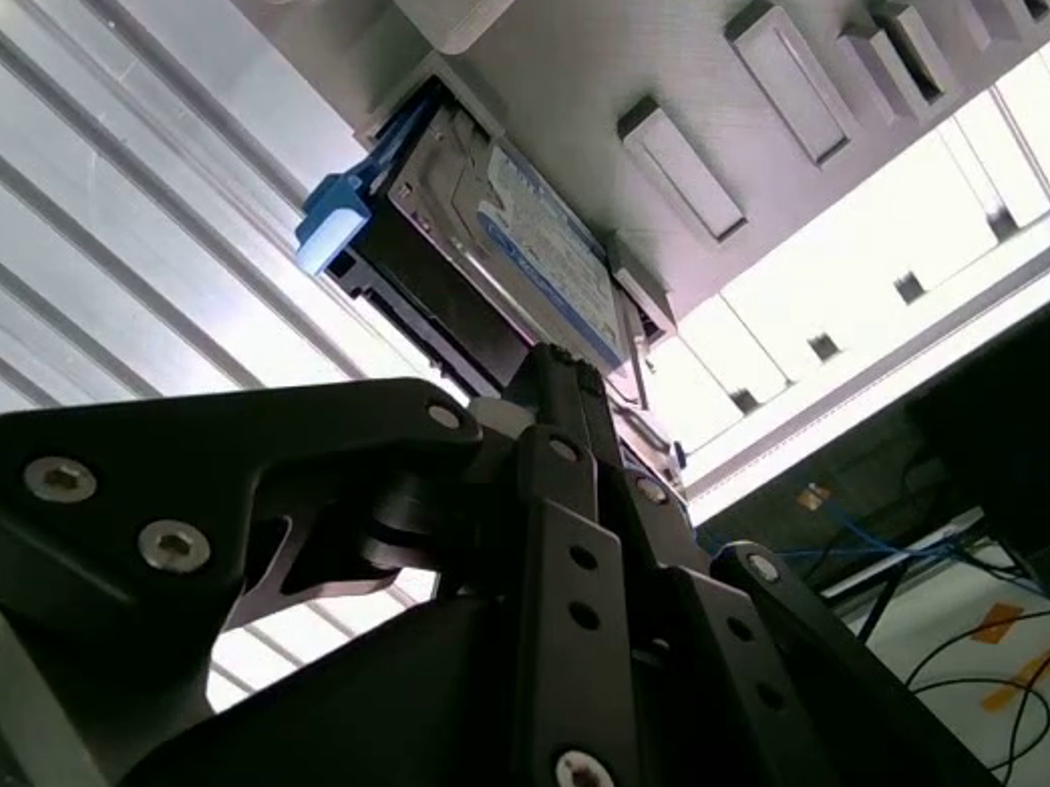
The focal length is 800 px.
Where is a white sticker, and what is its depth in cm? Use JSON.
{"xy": [534, 228], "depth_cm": 23.1}
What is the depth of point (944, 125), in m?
0.289
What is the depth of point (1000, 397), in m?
1.208
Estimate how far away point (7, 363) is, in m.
0.354
